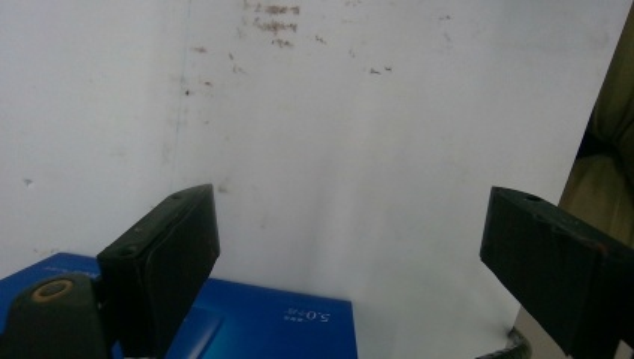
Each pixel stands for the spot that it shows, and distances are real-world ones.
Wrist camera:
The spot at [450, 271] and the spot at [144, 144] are 26.1 centimetres apart.
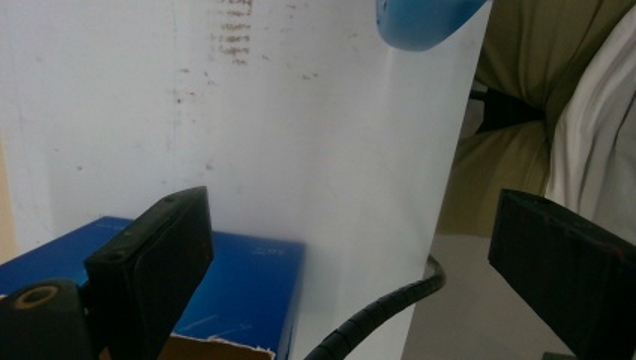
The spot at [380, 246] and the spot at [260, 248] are 13.4 centimetres apart.
